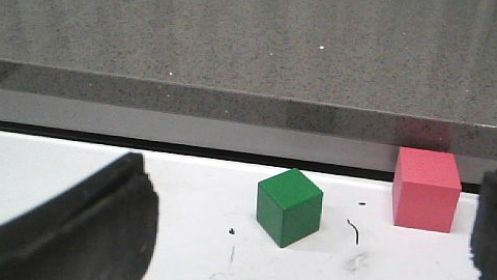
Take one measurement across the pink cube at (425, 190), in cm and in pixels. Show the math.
Physical span ≈ 8.2 cm
Endpoints: (421, 228), (431, 151)
Span in the image = √((431 - 421)² + (228 - 151)²) = 78 px
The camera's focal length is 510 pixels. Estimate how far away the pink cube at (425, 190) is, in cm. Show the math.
Depth = focal length · physical span / span in the image = 510 · 8.2 / 78 = 53.6 cm
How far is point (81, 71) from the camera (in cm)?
58.1
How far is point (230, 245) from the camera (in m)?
0.50
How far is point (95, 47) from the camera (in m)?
0.64
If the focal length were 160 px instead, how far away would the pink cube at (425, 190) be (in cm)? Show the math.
Depth = focal length · physical span / span in the image = 160 · 8.2 / 78 = 16.8 cm
